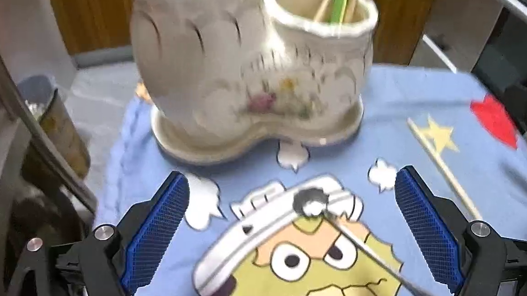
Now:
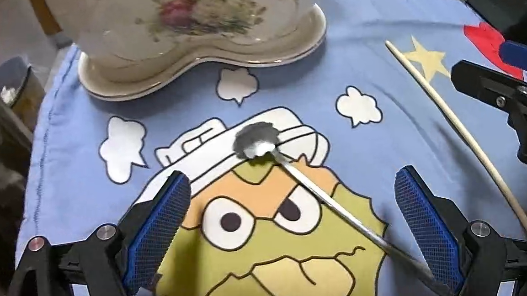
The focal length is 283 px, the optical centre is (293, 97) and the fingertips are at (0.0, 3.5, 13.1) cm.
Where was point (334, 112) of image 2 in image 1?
[367, 180]
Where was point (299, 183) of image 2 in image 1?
[342, 233]
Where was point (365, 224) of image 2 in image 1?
[388, 262]
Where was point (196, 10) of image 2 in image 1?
[275, 104]
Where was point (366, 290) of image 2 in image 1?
out of view
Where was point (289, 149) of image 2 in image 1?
[334, 208]
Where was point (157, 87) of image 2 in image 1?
[232, 155]
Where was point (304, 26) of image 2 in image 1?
[349, 113]
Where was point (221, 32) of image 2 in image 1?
[288, 118]
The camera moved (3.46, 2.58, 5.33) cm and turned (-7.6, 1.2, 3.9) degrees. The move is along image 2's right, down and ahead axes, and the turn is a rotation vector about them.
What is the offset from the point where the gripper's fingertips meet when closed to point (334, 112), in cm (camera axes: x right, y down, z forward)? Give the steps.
Match in image 1: (367, 180)
Lens distortion: too large to triangulate
Estimated depth ≈ 18.1 cm
Right of the camera = (x - centre x) * depth / focal length = (334 - 293) * 18.1 / 283 = 2.6 cm
Down from the camera = (y - centre y) * depth / focal length = (112 - 97) * 18.1 / 283 = 1.0 cm
Offset = (right, down, depth) - fingertips = (2.6, 1.0, 18.1) - (0.0, 3.5, 13.1) = (2.6, -2.5, 5.0) cm
If I closed now, would that point be between the fingertips? no
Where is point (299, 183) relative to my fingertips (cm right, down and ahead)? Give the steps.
Match in image 1: (342, 233)
Lens distortion: too large to triangulate
Estimated depth ≈ 14.9 cm
Right of the camera ≈ 0.3 cm
Down from the camera ≈ 4.7 cm
Offset = (right, down, depth) - fingertips = (0.3, 4.7, 14.9) - (0.0, 3.5, 13.1) = (0.3, 1.2, 1.8) cm
If I closed now, would that point be between the fingertips? maybe
